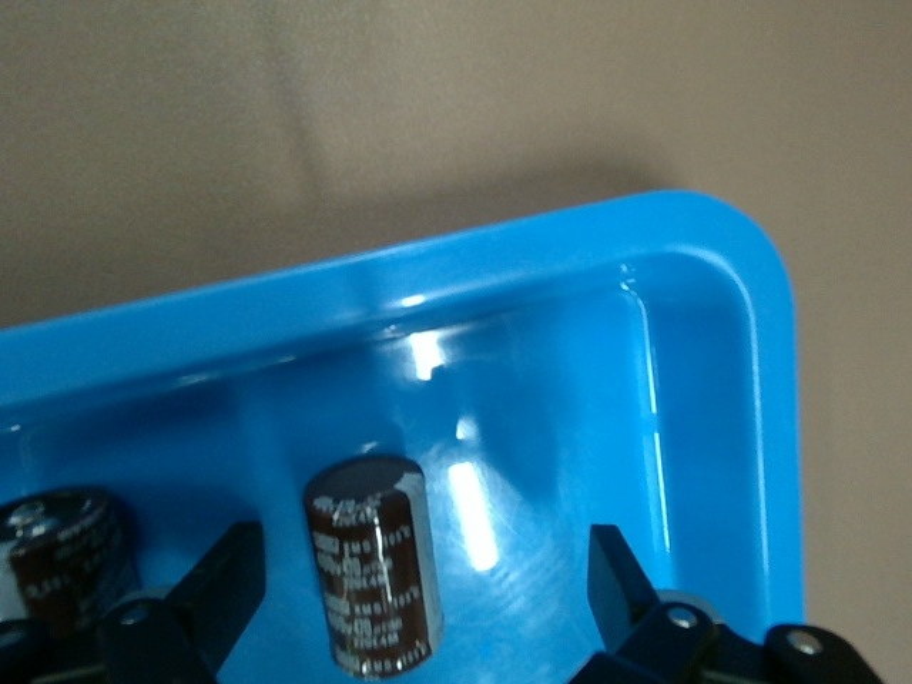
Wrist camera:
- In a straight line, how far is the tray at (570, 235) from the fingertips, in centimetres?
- 10.4 cm.
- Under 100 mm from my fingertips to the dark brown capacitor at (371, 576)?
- Yes.
